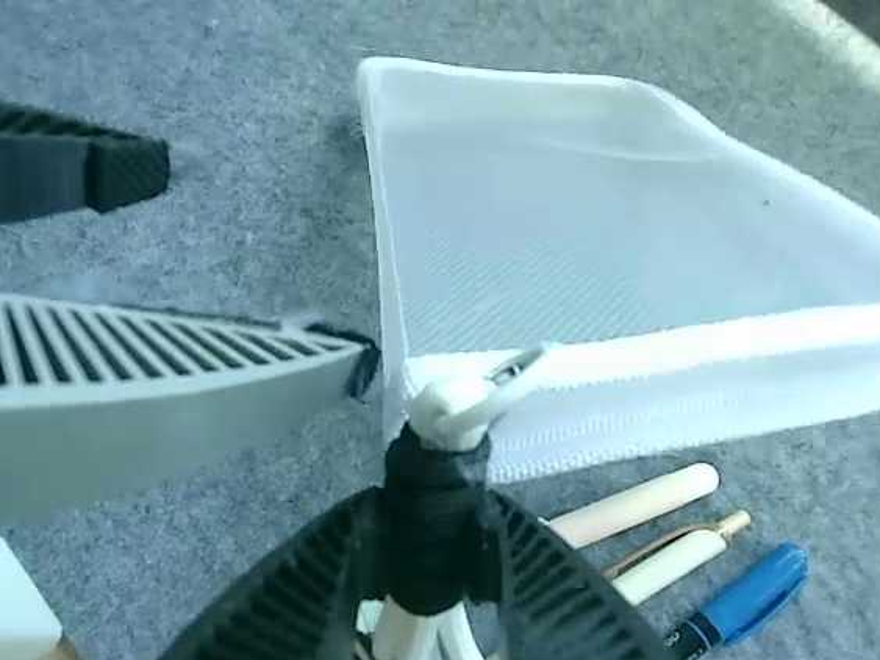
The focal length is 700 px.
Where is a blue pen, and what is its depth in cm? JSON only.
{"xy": [747, 595], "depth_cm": 22.5}
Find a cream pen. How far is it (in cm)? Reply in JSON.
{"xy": [638, 504], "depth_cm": 23.8}
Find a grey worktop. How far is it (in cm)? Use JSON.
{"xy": [233, 94], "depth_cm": 31.0}
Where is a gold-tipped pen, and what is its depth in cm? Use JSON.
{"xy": [677, 554], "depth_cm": 23.1}
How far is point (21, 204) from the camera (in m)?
0.13
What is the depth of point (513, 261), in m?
0.27
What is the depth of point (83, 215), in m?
0.29
